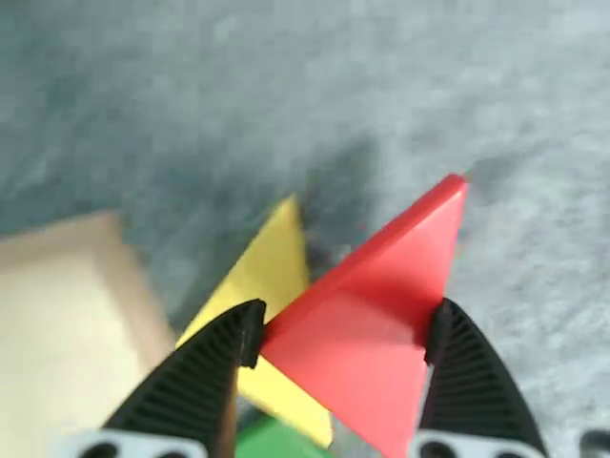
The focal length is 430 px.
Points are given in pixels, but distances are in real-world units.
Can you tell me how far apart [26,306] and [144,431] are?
0.363 ft

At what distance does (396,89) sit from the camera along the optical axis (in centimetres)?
12.8

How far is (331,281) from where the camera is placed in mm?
110

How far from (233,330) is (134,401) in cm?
2.9

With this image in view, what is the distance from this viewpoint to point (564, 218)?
136 millimetres

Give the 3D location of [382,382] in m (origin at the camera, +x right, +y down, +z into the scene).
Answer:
(0.019, 0.043, 0.121)

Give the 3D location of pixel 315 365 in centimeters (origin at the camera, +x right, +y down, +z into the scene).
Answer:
(0.0, 3.7, 11.5)

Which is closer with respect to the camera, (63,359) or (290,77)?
(290,77)

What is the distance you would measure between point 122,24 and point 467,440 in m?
0.139

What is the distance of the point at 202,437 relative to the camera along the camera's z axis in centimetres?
7.8

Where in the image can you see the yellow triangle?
[262,296]

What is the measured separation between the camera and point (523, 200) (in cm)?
13.6

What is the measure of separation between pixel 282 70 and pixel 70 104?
0.069 metres

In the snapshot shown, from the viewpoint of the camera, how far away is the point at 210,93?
0.132 m

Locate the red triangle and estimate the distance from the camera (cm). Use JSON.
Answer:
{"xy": [381, 286], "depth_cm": 10.9}

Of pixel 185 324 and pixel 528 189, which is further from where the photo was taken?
pixel 185 324

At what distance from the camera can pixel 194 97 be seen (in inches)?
5.24

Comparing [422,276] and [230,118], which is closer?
[422,276]

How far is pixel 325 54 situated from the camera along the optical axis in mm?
127
